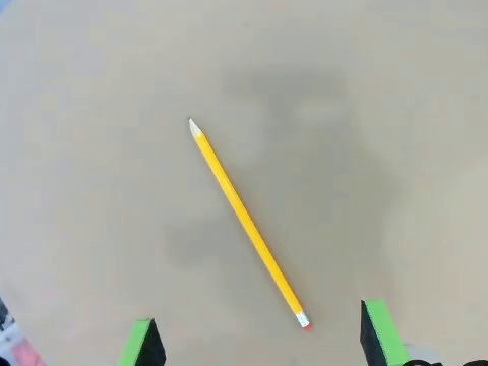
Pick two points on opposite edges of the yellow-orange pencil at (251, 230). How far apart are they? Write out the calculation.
Physical span ≈ 18.5 cm
Edge pixels: (189, 119), (307, 329)
Apparent span = √((307 - 189)² + (329 - 119)²) = 241 px
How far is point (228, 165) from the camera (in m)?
0.26
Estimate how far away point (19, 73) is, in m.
0.27
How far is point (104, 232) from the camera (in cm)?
29.0
